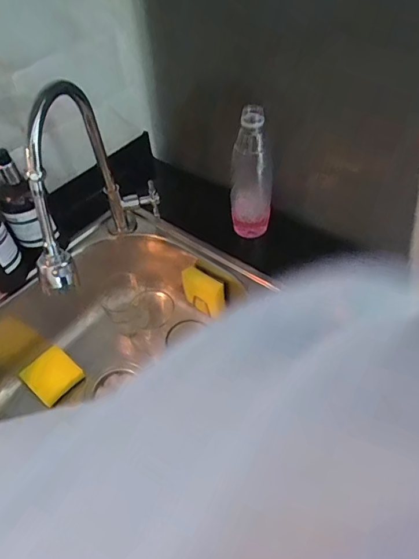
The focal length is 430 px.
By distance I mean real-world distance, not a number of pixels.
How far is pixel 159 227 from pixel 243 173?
0.185 metres

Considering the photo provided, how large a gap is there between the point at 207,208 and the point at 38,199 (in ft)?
1.434

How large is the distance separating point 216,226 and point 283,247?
0.155 m

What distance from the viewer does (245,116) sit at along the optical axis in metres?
0.594

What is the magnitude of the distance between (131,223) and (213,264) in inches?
7.03

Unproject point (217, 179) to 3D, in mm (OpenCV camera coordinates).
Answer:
(16, -188, 797)

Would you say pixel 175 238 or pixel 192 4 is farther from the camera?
pixel 175 238

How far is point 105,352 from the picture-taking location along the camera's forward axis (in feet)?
2.495

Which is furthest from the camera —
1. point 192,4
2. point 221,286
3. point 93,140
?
point 221,286

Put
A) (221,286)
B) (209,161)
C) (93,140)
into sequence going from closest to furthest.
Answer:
1. (93,140)
2. (221,286)
3. (209,161)

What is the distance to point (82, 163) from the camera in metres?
0.729

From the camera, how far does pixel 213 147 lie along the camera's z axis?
2.396 ft

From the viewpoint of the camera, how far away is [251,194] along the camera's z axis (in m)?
0.655

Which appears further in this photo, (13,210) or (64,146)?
(64,146)

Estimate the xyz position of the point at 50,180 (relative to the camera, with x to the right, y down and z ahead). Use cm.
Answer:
(-27.4, -17.1, 73.6)

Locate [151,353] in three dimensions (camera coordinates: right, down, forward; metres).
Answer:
(-0.099, 0.127, 0.730)

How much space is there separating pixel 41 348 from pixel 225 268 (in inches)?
14.69

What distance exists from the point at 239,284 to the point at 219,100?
0.909 feet

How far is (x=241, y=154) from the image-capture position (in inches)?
23.68

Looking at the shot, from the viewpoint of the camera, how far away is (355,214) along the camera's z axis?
727 mm

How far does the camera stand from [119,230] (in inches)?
29.61

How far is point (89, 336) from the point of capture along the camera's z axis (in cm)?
74.5

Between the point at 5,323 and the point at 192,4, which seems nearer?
the point at 192,4
